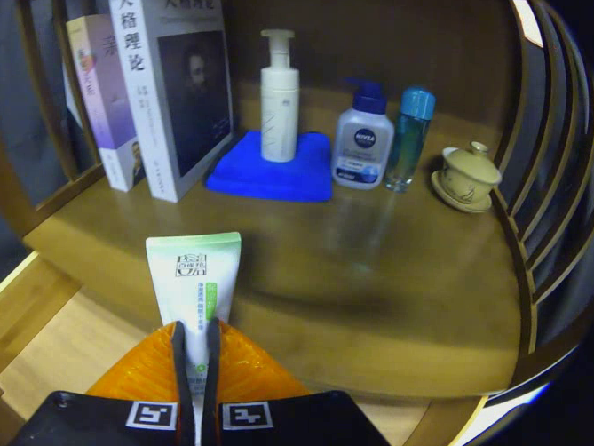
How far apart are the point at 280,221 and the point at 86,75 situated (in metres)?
0.260

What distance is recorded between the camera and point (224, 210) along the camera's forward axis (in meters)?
0.293

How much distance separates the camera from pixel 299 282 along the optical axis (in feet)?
0.763

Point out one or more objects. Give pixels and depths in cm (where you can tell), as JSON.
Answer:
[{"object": "saucer", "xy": [461, 202]}, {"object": "folded blue cloth", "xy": [272, 177], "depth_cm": 31.3}, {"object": "countertop", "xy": [383, 297], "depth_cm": 22.7}, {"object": "slim teal bottle", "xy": [411, 137], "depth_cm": 28.8}, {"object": "blue cap", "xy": [369, 99], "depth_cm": 26.5}, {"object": "white pump bottle", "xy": [281, 101], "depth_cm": 29.6}]

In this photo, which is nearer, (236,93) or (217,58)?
(217,58)

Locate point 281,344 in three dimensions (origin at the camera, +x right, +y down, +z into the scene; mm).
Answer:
(-5, 96, 187)

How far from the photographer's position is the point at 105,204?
27.9 centimetres

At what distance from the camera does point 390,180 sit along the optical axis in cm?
33.7

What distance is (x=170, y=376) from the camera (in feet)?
0.280

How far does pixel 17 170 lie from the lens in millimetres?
498

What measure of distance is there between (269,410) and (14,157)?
2.878ft

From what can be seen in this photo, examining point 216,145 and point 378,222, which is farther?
point 216,145

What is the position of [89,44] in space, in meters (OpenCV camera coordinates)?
(-0.175, -0.195, 0.169)

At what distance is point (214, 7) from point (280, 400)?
0.389 metres

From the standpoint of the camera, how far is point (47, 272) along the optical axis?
0.785ft

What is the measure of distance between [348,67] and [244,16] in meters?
0.164

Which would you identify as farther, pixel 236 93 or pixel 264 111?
pixel 236 93

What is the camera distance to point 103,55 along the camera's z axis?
189 mm
